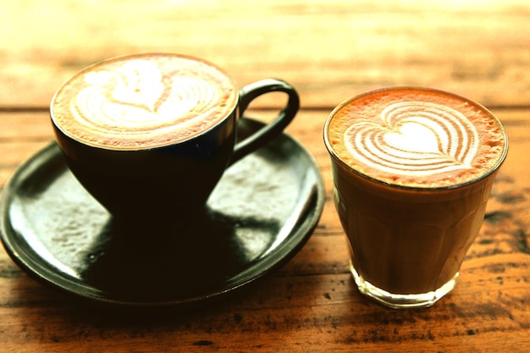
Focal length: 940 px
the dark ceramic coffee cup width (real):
85 millimeters
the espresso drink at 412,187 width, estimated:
72 millimeters
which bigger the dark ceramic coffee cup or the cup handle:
the dark ceramic coffee cup
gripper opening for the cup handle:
28 millimeters
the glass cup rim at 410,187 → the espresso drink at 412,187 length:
1 millimeter
